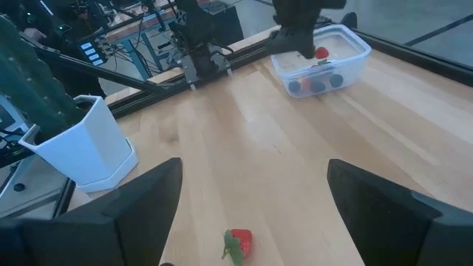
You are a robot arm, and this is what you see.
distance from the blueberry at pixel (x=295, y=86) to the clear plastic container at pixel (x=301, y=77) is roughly 2.9 cm
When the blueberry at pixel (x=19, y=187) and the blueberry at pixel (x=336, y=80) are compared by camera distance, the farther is the blueberry at pixel (x=19, y=187).
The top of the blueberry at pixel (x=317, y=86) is 2.9 cm above the table.
